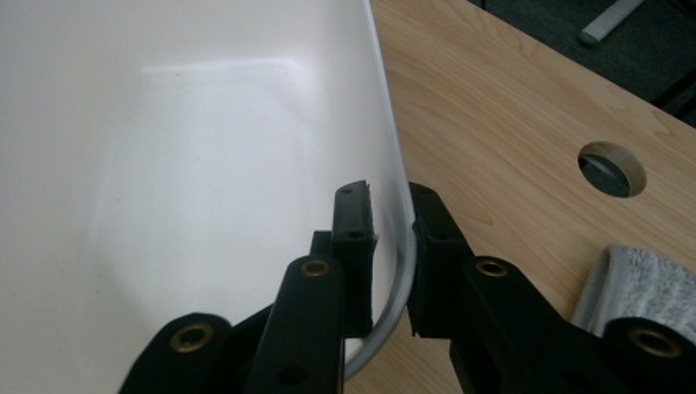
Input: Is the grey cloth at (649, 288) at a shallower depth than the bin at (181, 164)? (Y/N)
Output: Y.
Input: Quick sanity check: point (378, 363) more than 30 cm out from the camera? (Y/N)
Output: N.
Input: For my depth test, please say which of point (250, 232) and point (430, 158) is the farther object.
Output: point (430, 158)
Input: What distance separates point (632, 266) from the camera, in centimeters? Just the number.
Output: 19.5
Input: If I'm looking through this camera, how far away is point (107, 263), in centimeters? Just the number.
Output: 22.3
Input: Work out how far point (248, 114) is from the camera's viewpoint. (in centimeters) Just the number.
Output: 26.1
